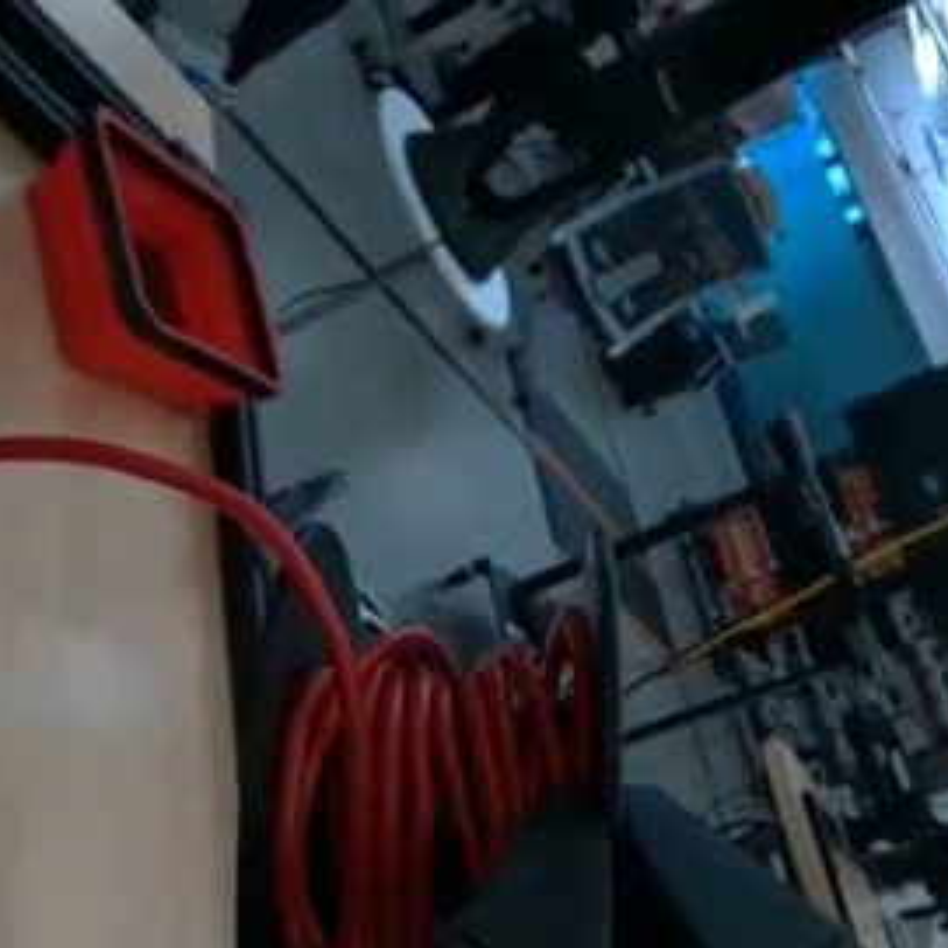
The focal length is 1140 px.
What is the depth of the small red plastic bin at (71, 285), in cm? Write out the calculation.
Actual size ≈ 13.6 cm
Opposite edges: (116, 113), (179, 411)
Apparent size = √((179 - 116)² + (411 - 113)²) = 305 px
Distance from the camera = focal length × actual size / apparent size = 1140 × 13.6 / 305 = 50.8 cm
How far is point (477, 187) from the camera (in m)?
1.760
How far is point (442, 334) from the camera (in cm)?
365.4
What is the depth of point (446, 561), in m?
3.081
